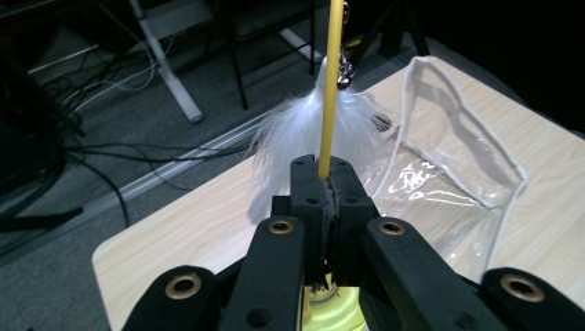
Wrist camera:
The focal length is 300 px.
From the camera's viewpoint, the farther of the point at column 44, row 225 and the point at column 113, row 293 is the point at column 44, row 225.
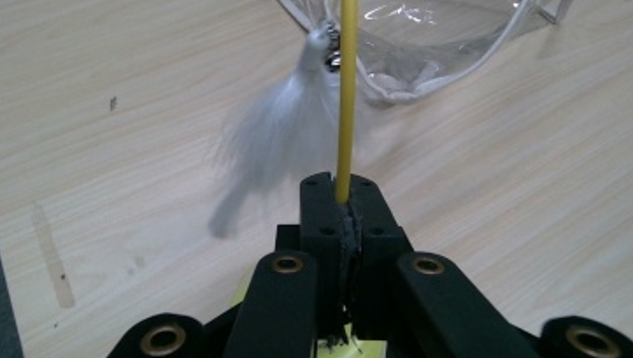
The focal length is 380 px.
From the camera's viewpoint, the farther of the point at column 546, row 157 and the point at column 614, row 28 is the point at column 614, row 28.
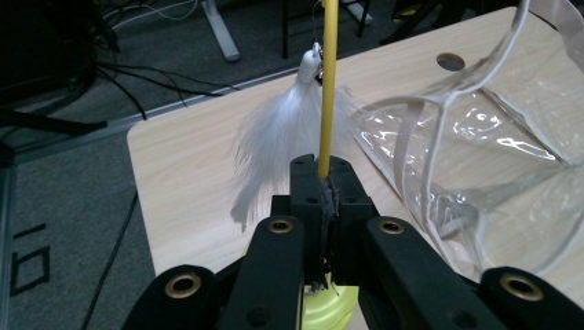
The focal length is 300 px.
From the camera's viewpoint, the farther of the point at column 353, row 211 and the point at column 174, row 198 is the point at column 174, row 198.
